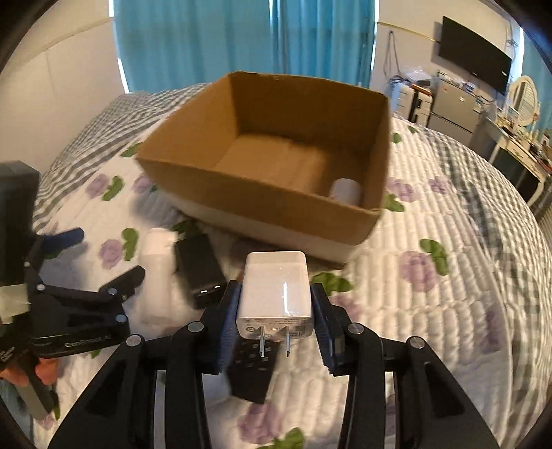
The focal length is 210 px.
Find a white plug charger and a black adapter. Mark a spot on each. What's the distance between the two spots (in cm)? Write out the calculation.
White plug charger: at (276, 294), depth ≈ 10.7 cm
Black adapter: at (200, 269), depth ≈ 18.3 cm
Difference in the image plane ≈ 6.9 cm
Depth difference = 18.3 - 10.7 = 7.6 cm
Distance = √(difference in the image plane² + depth difference²) = √(6.9² + 7.6²) = 10.3 cm
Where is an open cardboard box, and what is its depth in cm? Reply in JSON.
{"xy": [262, 193], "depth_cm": 13.6}
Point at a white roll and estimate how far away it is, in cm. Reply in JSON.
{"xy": [346, 191], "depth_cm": 21.5}
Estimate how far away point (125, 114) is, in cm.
37.8
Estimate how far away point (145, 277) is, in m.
0.16
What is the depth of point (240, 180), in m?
0.13
